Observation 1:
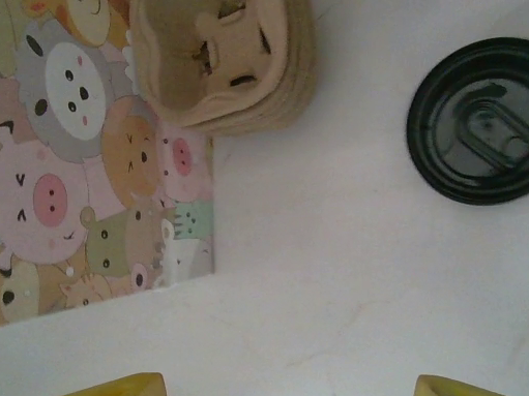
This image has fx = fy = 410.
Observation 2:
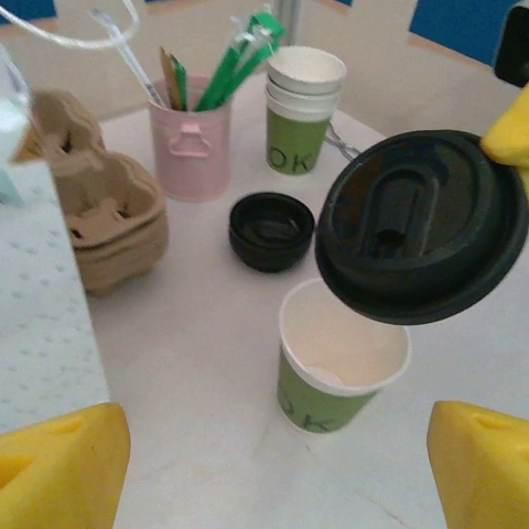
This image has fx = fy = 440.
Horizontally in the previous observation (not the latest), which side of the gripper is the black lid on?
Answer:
right
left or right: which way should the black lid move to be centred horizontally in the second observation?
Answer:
left
